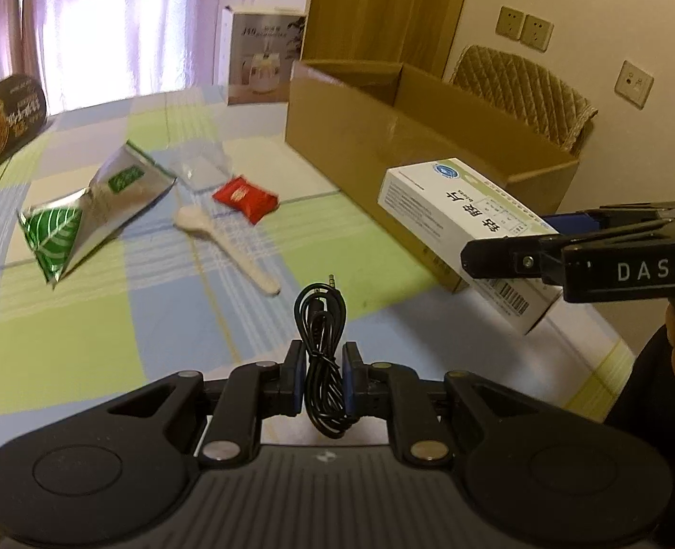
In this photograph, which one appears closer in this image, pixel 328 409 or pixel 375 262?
pixel 328 409

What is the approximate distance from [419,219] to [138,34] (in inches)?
56.62

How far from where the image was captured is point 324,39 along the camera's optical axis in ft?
2.270

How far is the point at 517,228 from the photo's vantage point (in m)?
0.183

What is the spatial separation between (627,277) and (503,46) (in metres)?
0.967

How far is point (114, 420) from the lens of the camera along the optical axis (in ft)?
0.202

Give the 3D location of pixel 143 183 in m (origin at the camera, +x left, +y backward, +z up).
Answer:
(0.207, -0.333, 0.096)

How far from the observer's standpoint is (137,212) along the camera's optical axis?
33.0 centimetres

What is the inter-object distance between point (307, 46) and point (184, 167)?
486mm

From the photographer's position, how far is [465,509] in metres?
0.045

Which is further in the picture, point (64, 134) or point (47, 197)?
point (64, 134)

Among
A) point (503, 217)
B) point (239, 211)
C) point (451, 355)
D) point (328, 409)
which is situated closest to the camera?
point (328, 409)

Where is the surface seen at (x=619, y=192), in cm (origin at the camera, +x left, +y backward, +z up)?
(-66.9, -63.3, 18.7)

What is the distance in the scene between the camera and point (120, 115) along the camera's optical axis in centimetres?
49.7

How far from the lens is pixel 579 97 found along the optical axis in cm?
59.4

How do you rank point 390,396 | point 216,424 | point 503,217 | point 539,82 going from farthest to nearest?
point 539,82 > point 503,217 > point 390,396 > point 216,424

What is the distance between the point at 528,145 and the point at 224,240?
386 millimetres

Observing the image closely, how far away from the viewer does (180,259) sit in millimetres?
303

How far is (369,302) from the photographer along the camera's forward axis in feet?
1.012

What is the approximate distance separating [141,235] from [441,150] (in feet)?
0.955

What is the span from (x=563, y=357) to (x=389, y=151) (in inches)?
10.67

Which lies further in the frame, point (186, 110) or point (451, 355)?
point (186, 110)

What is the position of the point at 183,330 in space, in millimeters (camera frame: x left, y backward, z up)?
(117, -253, -43)
